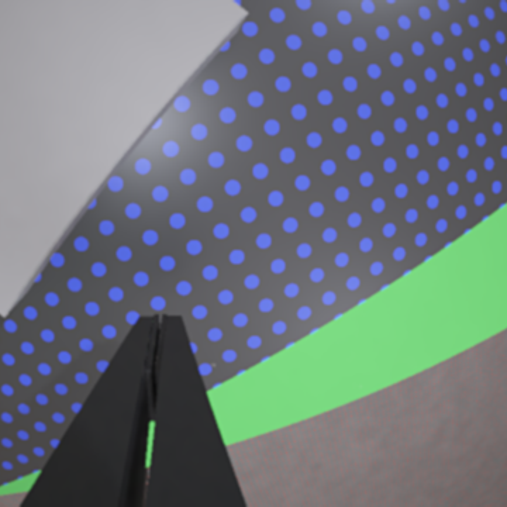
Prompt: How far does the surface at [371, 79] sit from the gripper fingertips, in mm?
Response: 122 millimetres

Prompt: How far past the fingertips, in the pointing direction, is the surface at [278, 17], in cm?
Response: 3.7 centimetres

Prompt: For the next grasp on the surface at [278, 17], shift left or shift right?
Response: right

